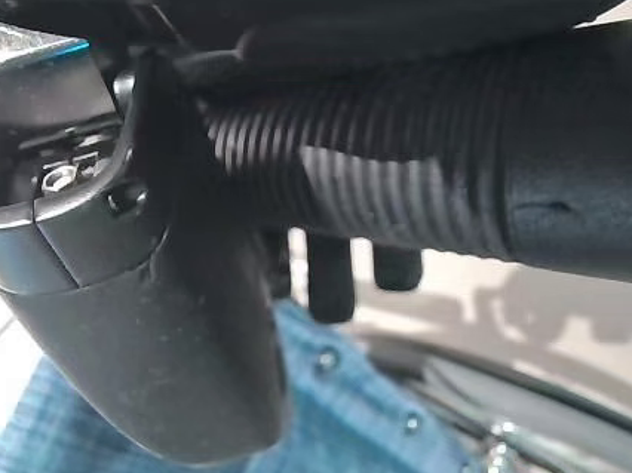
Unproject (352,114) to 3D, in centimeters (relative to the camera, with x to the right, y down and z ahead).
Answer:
(0.5, -1.8, 6.6)

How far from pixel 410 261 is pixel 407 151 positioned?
84 mm

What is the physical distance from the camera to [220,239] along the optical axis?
64 millimetres

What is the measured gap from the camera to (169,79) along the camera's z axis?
5.9 cm

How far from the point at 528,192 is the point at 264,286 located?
1.66 inches

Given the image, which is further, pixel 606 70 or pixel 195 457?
pixel 195 457

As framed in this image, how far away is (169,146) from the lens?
0.056m

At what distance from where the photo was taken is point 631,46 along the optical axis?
0.056m

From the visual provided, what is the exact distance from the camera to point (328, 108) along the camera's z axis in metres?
0.068

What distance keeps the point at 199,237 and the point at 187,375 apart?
0.024 meters

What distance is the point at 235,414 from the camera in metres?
0.078

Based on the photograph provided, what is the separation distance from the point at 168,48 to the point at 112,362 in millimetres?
46

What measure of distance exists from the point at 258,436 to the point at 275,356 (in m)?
0.016

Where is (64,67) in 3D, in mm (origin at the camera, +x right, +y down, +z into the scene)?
(-30, -20, 50)

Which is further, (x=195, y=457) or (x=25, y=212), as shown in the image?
(x=195, y=457)

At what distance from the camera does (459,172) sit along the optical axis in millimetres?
60

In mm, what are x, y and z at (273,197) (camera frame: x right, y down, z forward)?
(-7, -6, 72)

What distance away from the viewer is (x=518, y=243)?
0.061m

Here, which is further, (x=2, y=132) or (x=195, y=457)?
(x=195, y=457)

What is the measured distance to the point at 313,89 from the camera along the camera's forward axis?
2.77 inches
